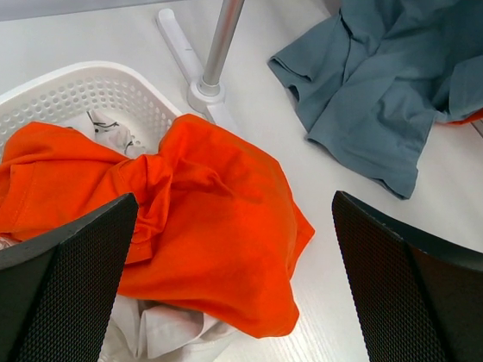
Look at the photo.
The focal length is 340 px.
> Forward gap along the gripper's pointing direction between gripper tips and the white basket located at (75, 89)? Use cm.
Something like 26.2 cm.
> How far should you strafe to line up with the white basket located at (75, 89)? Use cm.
Roughly 20.3 cm left.
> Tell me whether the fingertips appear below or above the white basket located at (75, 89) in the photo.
In the photo, the fingertips are below the white basket located at (75, 89).
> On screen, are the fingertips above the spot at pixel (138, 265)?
Yes.
